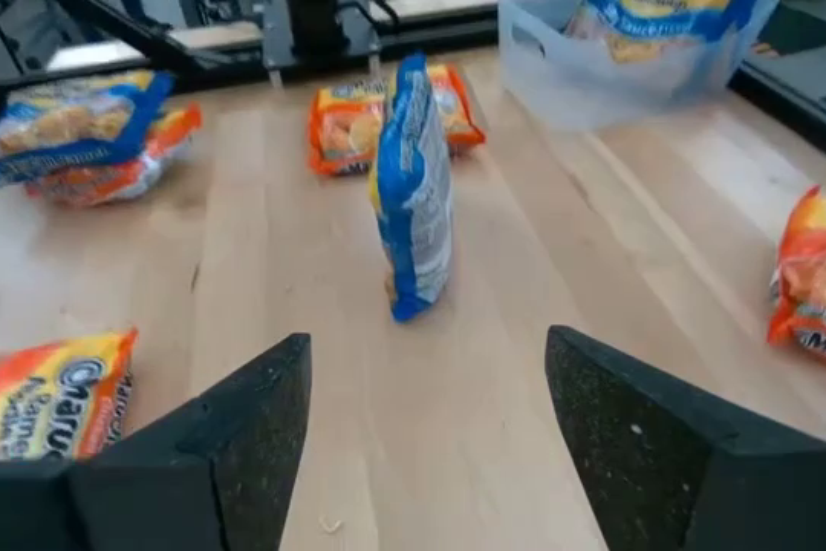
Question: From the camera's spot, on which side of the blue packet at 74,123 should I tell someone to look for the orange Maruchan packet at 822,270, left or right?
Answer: Right

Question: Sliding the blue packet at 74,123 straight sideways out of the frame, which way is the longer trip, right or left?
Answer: Right

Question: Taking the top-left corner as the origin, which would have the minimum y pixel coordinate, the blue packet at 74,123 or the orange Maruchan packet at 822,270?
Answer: The blue packet

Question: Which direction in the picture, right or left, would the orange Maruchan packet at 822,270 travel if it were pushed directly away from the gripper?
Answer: Right

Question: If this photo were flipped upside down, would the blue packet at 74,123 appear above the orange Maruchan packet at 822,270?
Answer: No

